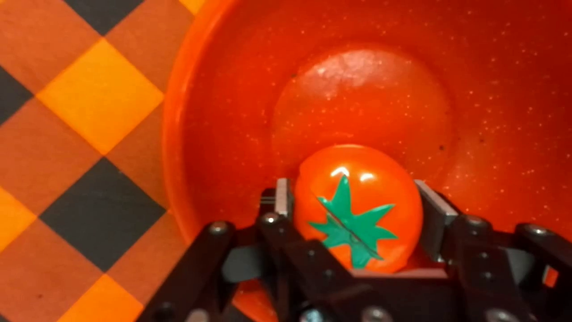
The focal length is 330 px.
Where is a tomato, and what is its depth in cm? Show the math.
Location: (357, 172)
Endpoints: (294, 201), (422, 213)
Apparent size = sqrt((422 - 294)^2 + (213 - 201)^2) = 129 px
Physical size ≈ 5.6 cm
Depth = focal length * physical size / apparent size = 330 * 5.6 / 129 = 14.3 cm
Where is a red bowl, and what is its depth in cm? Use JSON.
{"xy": [232, 98], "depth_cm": 14.5}
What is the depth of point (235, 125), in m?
0.15
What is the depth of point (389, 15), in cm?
15.6
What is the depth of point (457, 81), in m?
0.17
